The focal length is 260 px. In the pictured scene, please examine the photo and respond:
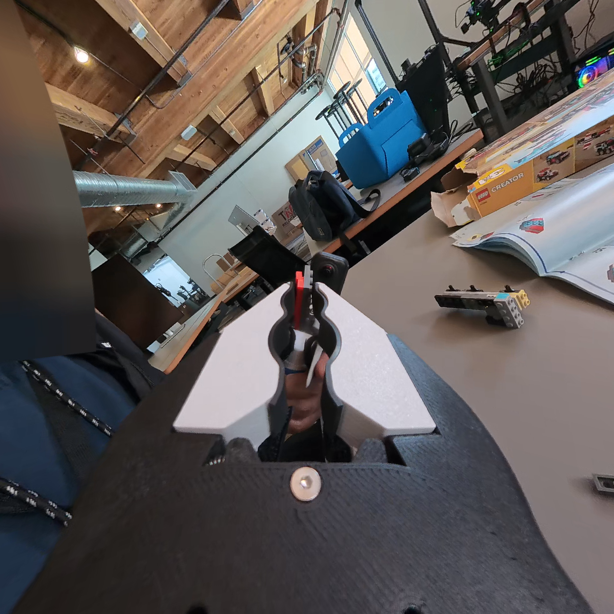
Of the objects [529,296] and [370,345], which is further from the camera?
[529,296]

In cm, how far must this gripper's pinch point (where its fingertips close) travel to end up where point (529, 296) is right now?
22.9

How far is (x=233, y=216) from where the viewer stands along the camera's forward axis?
3920 mm

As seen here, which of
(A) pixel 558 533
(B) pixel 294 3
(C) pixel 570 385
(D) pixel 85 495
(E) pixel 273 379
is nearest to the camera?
(D) pixel 85 495

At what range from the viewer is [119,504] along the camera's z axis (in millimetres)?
50

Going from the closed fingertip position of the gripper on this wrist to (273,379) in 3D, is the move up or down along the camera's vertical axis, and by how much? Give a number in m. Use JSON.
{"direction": "down", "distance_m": 0.036}

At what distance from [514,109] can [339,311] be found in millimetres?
3032

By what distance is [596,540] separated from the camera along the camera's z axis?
12.1 cm

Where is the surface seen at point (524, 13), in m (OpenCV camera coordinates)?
(1.510, -2.035, 1.785)

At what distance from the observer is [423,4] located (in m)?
1.911

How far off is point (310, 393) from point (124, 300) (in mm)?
2291

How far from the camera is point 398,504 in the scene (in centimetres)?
4.8

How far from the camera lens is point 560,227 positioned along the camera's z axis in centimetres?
23.8

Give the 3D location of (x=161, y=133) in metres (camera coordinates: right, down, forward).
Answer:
(-2.232, -2.659, 3.948)

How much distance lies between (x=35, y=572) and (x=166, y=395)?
0.171 metres

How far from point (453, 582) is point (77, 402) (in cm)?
28.4

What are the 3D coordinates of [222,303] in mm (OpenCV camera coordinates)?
(-748, -30, 2271)

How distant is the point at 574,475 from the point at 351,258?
3.723 ft

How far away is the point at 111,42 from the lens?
279.0 centimetres

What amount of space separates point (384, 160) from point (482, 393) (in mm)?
1317

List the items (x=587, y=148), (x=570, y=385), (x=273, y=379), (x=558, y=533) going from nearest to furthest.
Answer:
(x=273, y=379), (x=558, y=533), (x=570, y=385), (x=587, y=148)

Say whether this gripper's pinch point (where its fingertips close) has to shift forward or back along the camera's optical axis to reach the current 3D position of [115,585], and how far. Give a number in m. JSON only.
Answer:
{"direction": "back", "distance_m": 0.114}

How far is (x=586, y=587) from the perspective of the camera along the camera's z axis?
11.4 centimetres

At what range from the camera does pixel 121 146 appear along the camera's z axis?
394.9cm

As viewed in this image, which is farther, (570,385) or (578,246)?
(578,246)

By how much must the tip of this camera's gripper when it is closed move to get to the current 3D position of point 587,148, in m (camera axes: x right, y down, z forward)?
(0.346, -0.180, 0.164)
